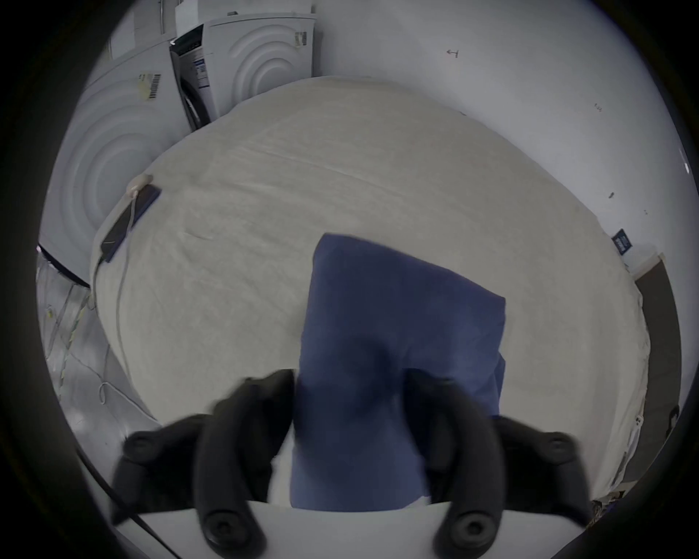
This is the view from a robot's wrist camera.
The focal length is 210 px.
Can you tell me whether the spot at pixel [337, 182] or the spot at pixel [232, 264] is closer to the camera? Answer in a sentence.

Of the spot at pixel [337, 182] and the spot at pixel [232, 264], the camera is closer to the spot at pixel [232, 264].

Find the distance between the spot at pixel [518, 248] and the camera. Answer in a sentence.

The estimated depth of the spot at pixel [518, 248] from the camera is 252 mm.

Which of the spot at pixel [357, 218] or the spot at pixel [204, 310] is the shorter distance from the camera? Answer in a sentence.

Measured from the camera, the closer of the spot at pixel [357, 218] and the spot at pixel [204, 310] is the spot at pixel [204, 310].

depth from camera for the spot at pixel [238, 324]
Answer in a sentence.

The spot at pixel [238, 324] sits 174 mm from the camera.

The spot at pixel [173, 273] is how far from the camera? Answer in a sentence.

From the lens, the spot at pixel [173, 273] is about 187 mm away.

